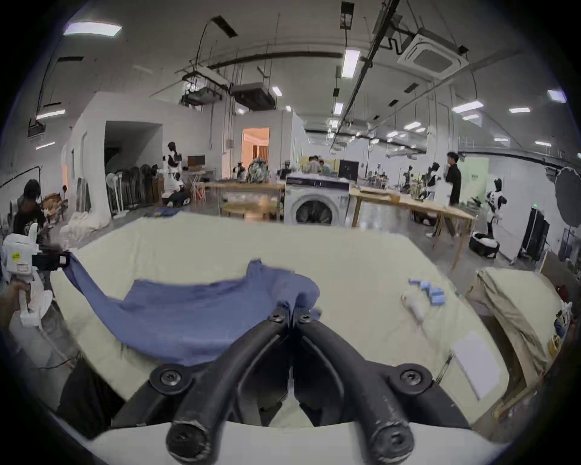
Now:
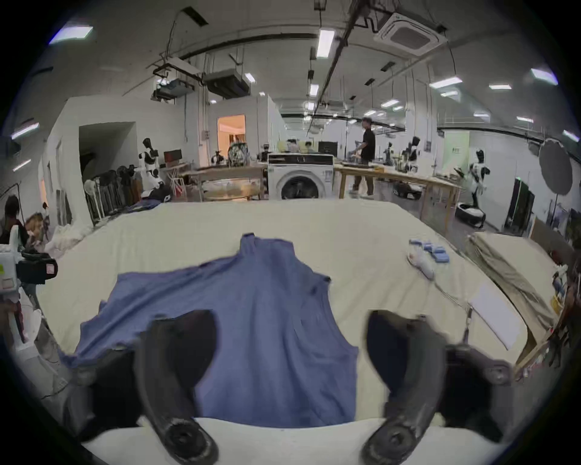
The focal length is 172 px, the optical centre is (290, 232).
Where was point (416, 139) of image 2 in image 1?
[436, 164]
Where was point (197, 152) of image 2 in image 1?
[220, 160]
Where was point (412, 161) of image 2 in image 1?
[430, 186]
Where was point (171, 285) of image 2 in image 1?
[182, 298]
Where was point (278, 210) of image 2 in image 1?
[289, 236]
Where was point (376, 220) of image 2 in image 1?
[381, 255]
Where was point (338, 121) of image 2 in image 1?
[361, 140]
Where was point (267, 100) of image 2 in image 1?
[292, 115]
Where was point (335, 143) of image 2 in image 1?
[356, 163]
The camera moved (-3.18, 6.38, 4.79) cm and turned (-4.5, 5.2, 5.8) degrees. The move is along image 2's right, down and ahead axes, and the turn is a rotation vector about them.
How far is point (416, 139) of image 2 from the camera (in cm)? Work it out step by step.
Same point in image 1: (436, 164)
Lens distortion: too large to triangulate
Depth by eye ≈ 298.2 cm
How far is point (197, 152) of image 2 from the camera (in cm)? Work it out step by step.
Same point in image 1: (220, 160)
Lens distortion: too large to triangulate
Depth by eye ≈ 507.6 cm
